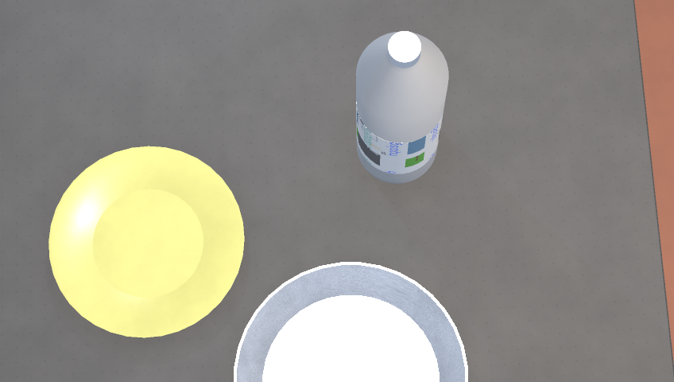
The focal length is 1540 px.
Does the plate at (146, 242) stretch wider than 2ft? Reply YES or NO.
NO.
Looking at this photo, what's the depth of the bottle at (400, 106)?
4.7ft.
